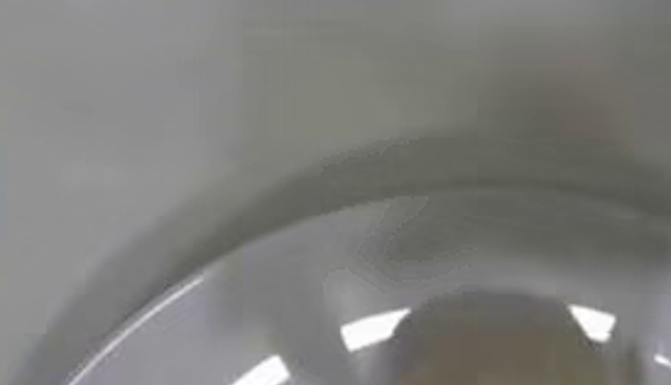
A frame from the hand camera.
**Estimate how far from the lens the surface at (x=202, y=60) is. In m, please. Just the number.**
0.262

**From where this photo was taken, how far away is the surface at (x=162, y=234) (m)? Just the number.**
0.257

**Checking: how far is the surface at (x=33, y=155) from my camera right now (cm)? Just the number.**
26.3

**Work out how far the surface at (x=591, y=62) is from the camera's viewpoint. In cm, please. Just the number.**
25.2

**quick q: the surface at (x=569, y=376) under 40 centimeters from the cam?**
yep

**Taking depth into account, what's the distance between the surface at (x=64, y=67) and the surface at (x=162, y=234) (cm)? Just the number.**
5.8

